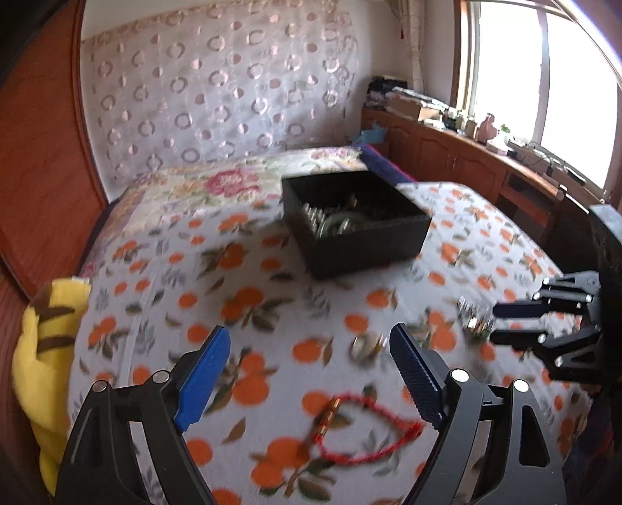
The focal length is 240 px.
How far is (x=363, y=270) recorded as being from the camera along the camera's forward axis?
0.239 meters

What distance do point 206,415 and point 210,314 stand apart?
0.303 ft

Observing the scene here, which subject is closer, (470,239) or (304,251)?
(304,251)

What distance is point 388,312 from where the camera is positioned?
0.672 ft

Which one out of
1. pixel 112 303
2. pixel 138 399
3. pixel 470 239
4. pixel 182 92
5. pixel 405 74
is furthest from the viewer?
pixel 405 74

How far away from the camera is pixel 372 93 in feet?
5.805

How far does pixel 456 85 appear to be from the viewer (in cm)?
124.5

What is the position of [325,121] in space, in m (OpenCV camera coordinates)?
(0.131, -1.295, 1.879)

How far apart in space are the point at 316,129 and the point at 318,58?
68.4 cm

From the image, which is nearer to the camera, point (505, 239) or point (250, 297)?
point (250, 297)

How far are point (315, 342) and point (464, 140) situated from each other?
5.222ft

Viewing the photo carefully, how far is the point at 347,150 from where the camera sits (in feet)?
4.526

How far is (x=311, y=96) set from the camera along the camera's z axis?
1.698m

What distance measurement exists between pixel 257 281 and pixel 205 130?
1.949 m

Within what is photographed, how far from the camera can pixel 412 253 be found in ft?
0.816

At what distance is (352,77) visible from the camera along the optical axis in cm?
165.2

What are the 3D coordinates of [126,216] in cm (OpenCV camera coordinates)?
(-74.8, -19.6, 74.4)
